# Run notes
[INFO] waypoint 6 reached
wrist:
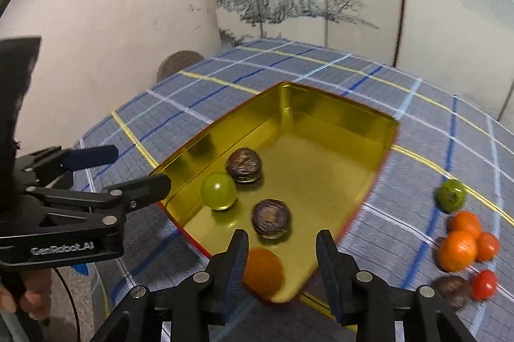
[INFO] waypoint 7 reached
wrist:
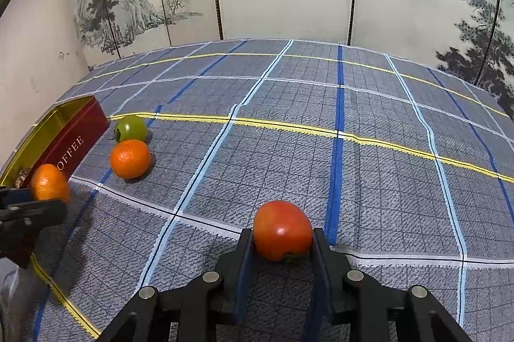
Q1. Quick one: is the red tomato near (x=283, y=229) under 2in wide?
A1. yes

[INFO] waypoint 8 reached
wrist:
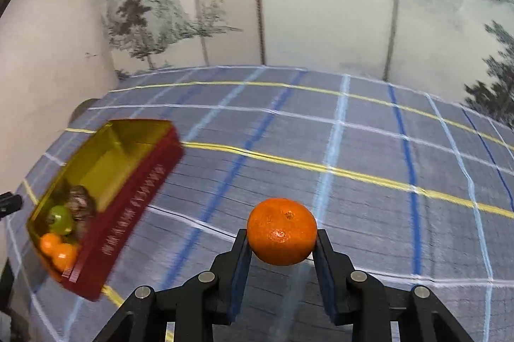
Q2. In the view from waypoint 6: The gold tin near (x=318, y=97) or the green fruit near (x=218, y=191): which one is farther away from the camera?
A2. gold tin

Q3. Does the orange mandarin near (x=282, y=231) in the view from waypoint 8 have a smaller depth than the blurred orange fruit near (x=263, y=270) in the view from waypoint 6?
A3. yes

